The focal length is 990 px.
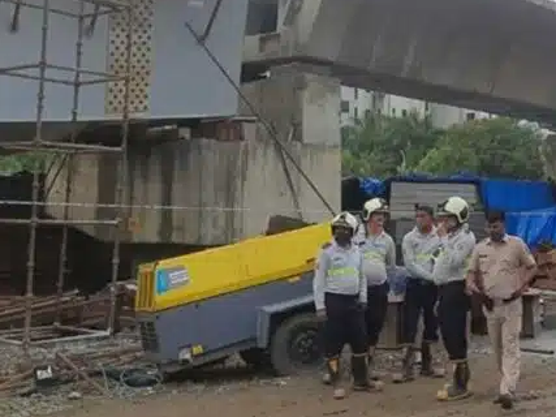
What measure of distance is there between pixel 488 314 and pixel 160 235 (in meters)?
8.50

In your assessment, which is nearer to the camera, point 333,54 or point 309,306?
point 309,306

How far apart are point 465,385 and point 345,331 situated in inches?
49.8

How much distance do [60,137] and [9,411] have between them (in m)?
7.52

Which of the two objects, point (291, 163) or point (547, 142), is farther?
point (547, 142)

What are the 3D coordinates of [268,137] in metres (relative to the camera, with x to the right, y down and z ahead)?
(-0.15, -1.19, 16.58)

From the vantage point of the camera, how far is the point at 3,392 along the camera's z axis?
972 centimetres

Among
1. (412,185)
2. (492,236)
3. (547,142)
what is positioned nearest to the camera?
(492,236)

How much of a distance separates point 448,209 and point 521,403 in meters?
2.03

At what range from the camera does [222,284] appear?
33.4 feet

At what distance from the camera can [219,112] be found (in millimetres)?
16448

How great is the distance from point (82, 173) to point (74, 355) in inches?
257

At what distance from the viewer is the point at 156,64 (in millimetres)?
15675

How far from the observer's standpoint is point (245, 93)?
18.1m

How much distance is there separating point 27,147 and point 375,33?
8680mm

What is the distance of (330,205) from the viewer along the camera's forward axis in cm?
1726

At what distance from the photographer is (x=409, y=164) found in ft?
197

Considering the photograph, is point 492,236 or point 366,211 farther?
point 366,211

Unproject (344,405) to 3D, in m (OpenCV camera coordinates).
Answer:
(0.61, 1.81, 9.03)

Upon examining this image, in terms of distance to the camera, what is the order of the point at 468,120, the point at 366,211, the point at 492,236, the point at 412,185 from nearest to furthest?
the point at 492,236 < the point at 366,211 < the point at 412,185 < the point at 468,120

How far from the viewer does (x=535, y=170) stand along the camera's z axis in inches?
2063

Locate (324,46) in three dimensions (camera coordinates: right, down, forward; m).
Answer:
(0.84, -2.90, 17.67)

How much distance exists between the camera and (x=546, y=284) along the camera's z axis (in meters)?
19.4
